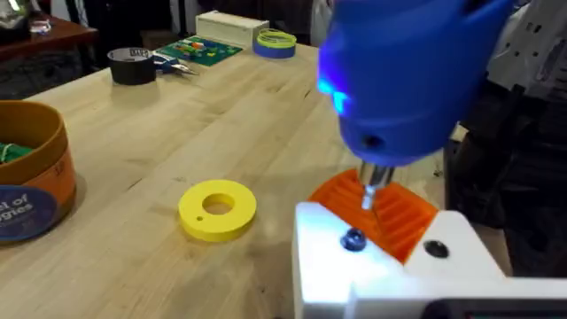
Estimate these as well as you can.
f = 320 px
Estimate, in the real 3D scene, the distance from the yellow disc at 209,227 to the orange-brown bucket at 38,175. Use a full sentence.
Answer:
The yellow disc at 209,227 and the orange-brown bucket at 38,175 sit about 16.6 cm from each other.
